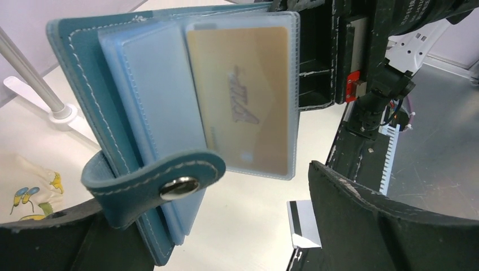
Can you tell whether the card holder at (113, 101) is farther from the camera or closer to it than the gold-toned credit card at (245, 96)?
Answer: Closer
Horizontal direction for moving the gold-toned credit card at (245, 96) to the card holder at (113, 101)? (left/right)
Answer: Left
